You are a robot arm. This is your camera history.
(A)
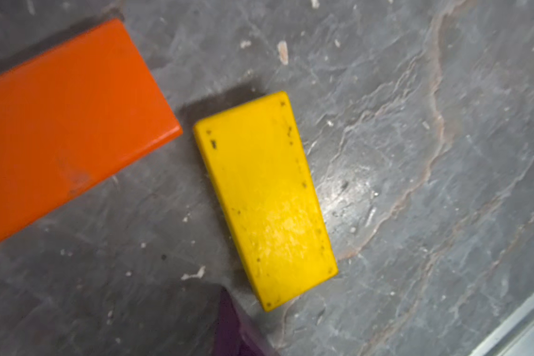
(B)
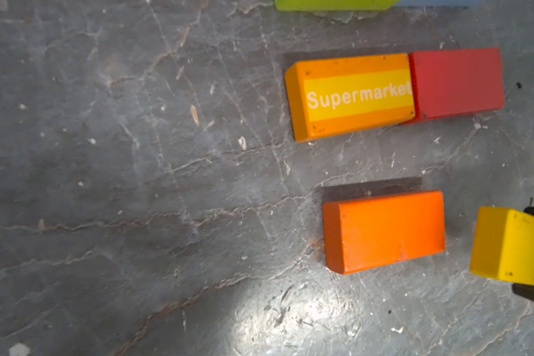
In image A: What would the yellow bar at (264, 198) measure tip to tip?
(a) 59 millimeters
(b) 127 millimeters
a
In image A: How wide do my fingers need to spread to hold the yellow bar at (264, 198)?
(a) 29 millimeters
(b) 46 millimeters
a
